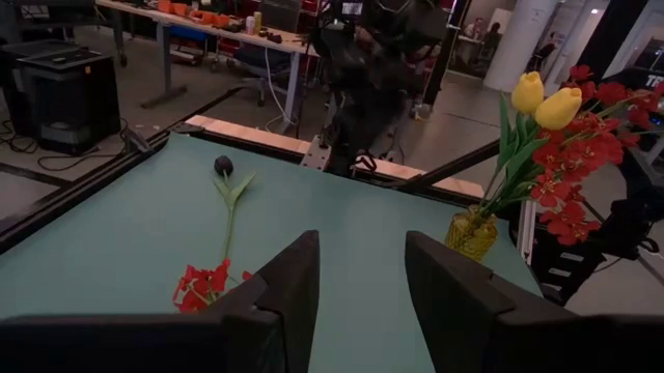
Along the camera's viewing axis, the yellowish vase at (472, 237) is 21.3 inches out.
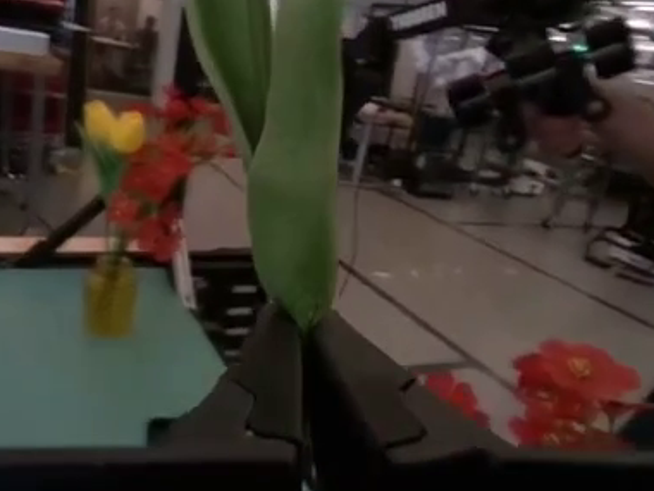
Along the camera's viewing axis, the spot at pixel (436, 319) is 120.8 inches out.
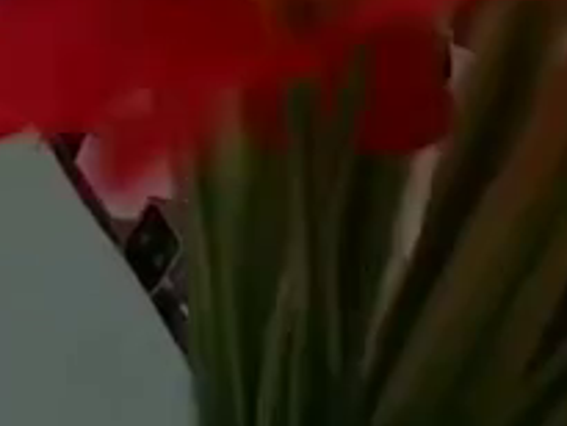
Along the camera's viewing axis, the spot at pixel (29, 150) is 23.4 inches out.
